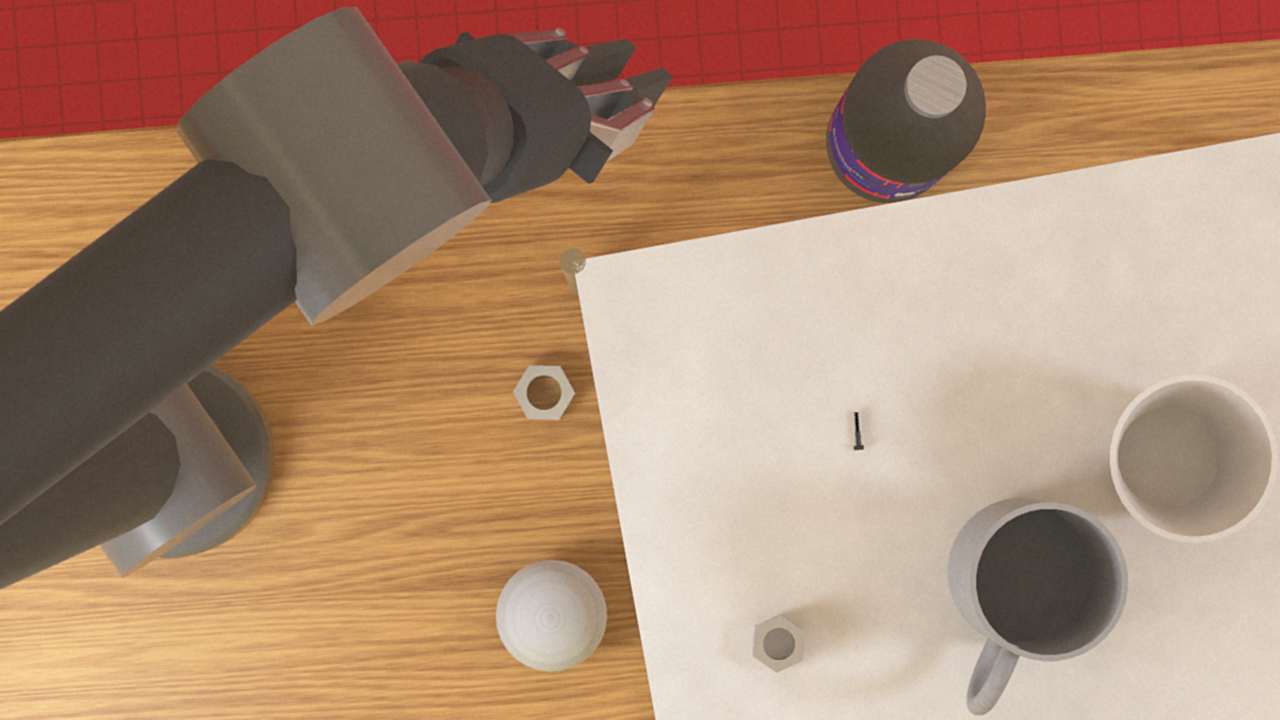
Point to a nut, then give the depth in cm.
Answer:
(524, 386), 186.2 cm

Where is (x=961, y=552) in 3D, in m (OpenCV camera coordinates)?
(0.161, 0.096, 1.558)

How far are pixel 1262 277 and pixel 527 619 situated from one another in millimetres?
477

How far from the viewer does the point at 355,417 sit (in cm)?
187.8

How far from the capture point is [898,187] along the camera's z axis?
1.761 metres

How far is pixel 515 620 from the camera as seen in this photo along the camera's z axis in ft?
5.962

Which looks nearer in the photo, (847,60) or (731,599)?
(731,599)

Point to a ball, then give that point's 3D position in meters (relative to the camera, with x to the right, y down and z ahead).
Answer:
(551,615), at (-0.051, 0.148, 1.810)

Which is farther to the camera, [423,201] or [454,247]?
[454,247]

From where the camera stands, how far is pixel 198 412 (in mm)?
1723

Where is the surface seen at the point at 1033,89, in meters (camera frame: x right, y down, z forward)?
(0.237, -0.163, 1.883)

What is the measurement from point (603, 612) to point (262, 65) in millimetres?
649

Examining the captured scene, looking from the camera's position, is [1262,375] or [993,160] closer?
[1262,375]

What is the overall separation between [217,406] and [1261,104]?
2.138 feet

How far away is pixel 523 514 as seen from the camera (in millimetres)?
1877

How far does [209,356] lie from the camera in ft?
4.180

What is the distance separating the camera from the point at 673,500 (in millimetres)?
1609

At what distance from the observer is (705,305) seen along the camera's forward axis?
1611mm

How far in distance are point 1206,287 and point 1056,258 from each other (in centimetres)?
7.9
